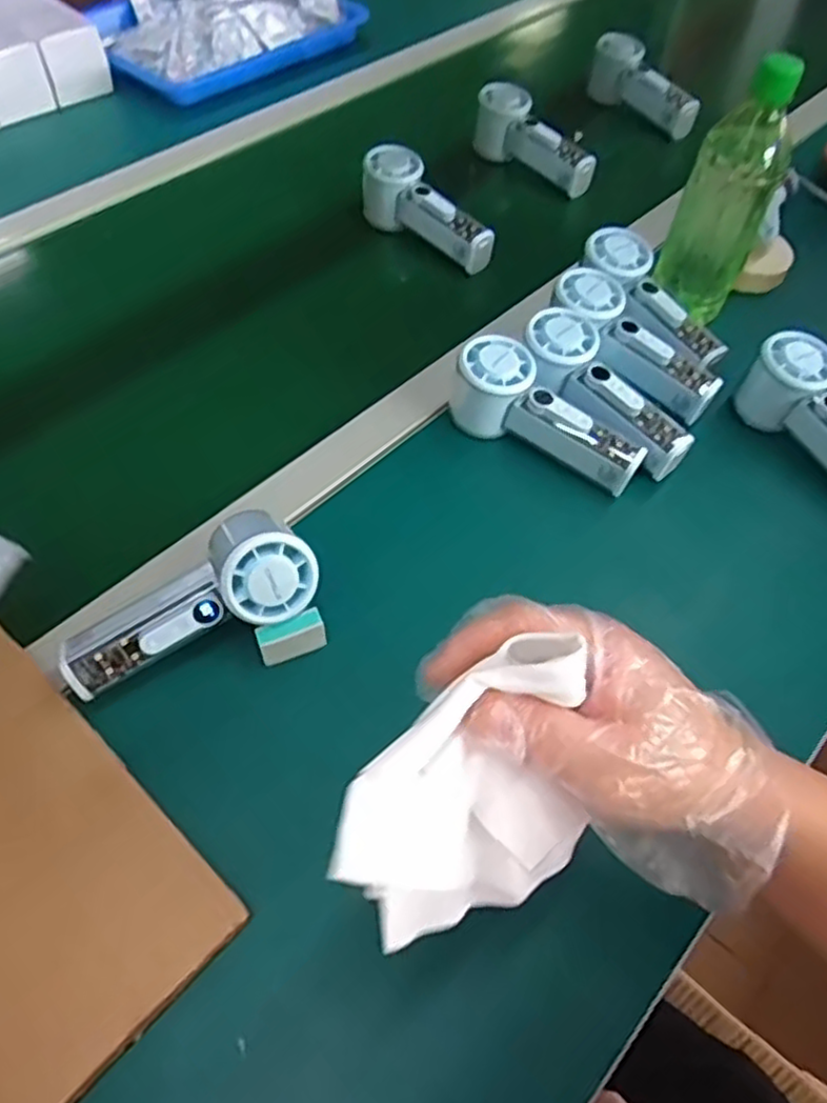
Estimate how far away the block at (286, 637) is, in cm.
45.5
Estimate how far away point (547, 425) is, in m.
0.53
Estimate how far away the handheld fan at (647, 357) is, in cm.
60.2
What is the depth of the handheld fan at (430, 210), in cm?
71.5
